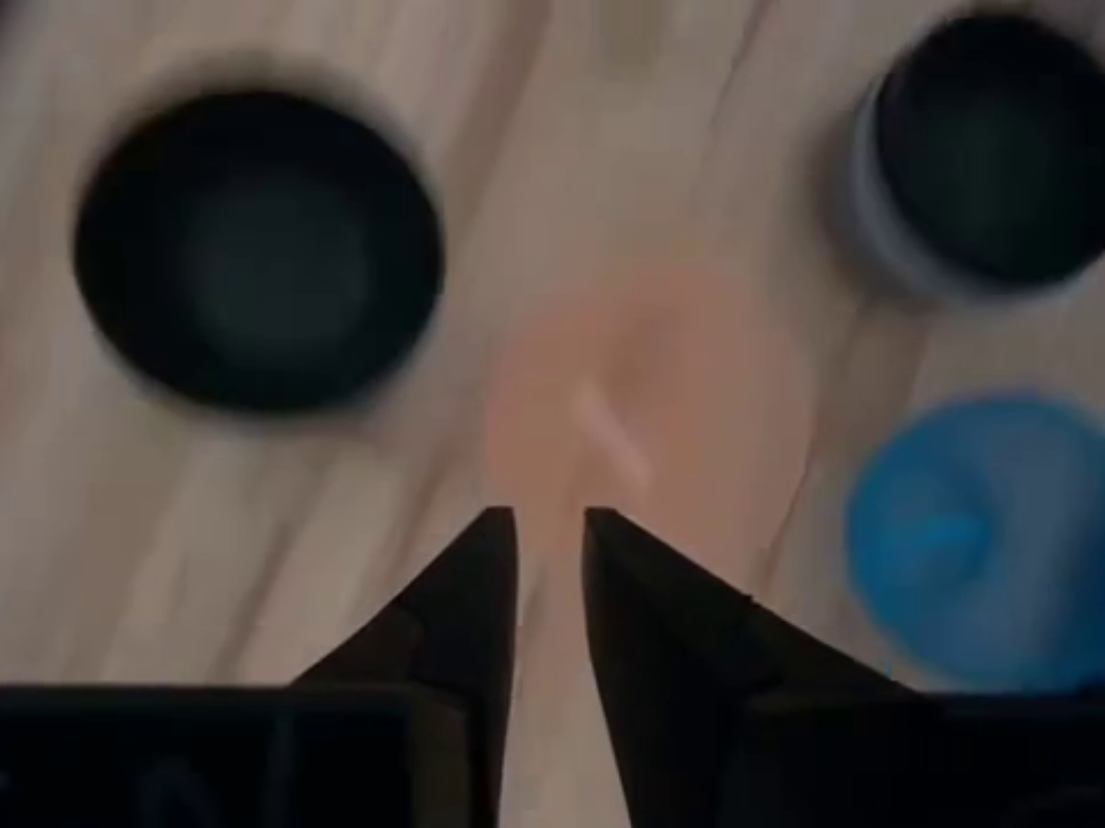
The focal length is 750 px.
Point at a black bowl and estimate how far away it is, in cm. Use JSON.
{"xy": [263, 251], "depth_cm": 39.3}
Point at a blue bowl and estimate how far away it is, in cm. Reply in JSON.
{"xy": [995, 520], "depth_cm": 48.4}
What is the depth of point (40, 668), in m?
0.387
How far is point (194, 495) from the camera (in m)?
0.402
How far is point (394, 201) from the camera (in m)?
0.365
